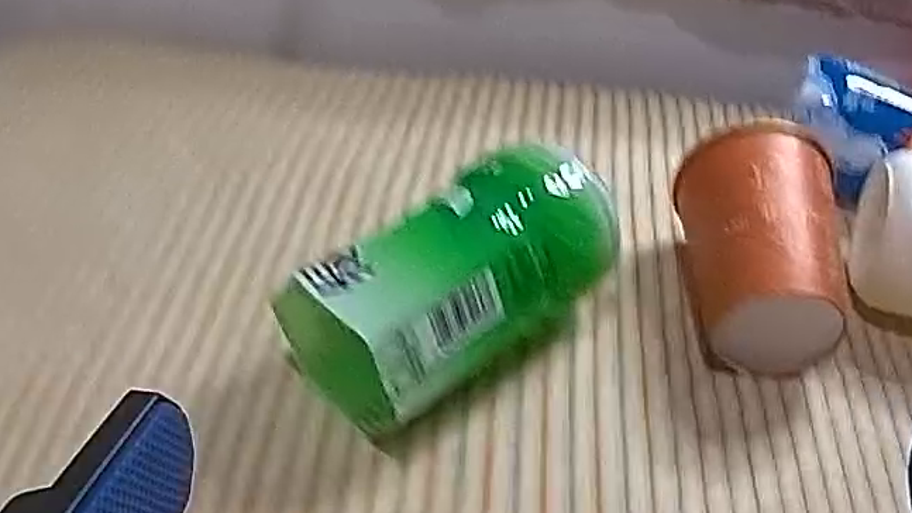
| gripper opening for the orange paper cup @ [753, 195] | 6.1cm |
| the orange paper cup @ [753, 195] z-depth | 32.7cm |
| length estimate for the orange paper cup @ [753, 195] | 10.1cm |
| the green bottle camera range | 26.6cm |
